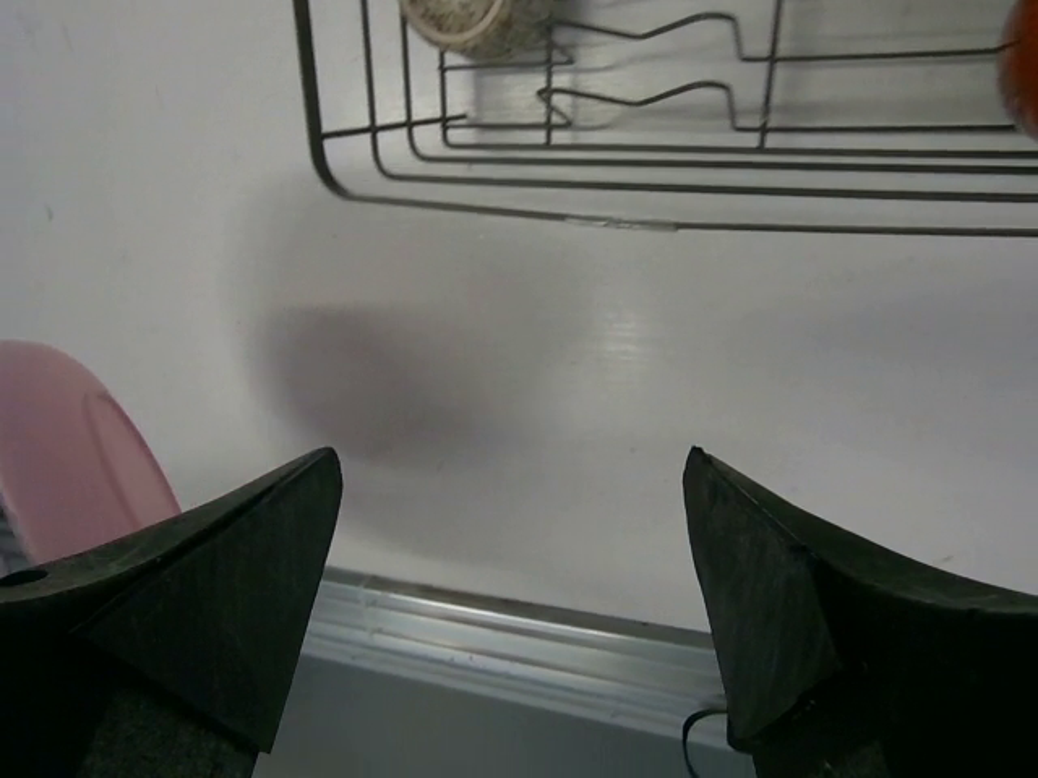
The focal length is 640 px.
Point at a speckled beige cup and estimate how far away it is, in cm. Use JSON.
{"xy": [484, 31], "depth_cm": 29.4}
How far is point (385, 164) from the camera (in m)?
0.405
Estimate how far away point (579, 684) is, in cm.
50.0
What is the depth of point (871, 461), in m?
0.366
